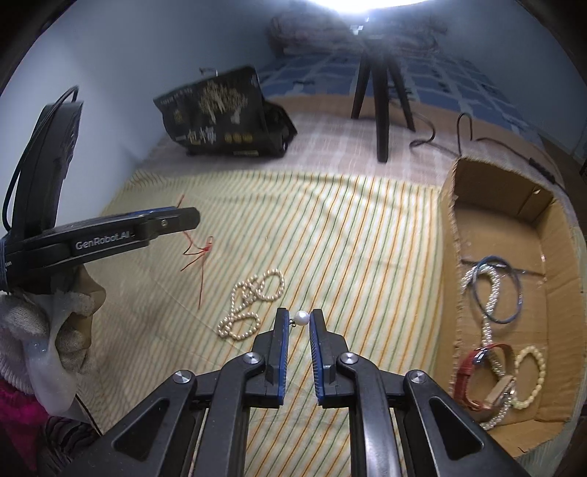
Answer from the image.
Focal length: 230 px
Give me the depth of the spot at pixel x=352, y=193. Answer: Its depth is about 24.7 centimetres.
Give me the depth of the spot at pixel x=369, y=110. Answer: Its depth is about 34.0 centimetres.
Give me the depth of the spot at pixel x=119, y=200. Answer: Its depth is about 37.6 centimetres.
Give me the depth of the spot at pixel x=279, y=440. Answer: Its depth is about 14.7 centimetres.
